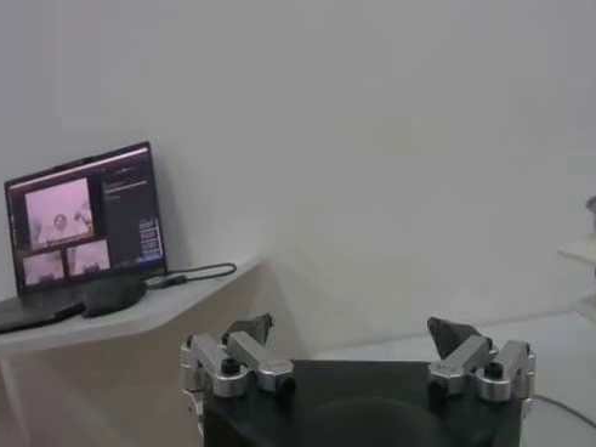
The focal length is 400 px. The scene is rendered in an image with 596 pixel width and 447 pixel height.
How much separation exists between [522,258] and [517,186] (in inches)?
4.75

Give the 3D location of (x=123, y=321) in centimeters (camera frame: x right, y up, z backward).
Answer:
(-19.8, -11.1, -47.2)

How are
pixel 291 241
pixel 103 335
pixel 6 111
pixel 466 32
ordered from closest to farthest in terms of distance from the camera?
pixel 103 335 < pixel 466 32 < pixel 291 241 < pixel 6 111

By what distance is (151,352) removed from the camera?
870 mm

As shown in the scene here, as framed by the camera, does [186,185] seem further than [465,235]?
Yes

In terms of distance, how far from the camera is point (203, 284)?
0.579m

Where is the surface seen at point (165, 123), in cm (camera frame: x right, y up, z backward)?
(-25.8, 19.7, -81.1)

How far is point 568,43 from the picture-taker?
58.1 centimetres

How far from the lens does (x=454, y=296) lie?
0.677 m

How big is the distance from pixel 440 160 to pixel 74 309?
59.4cm

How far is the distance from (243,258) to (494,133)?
1.662 ft

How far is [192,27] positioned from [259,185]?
32.1 centimetres

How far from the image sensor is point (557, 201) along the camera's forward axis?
0.611 metres

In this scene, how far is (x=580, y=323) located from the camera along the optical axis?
22.35 inches

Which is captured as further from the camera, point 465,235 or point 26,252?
point 26,252

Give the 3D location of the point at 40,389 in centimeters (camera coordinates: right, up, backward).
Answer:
(-58.7, -37.9, -96.5)

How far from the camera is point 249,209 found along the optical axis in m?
0.777

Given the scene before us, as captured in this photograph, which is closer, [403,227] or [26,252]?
[403,227]

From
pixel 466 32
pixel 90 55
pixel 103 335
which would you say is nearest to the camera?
pixel 103 335

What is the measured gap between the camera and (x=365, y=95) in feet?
2.253

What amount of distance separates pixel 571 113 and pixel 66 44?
0.959 metres

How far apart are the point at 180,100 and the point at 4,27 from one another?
43.3 cm

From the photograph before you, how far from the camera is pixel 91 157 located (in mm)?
836
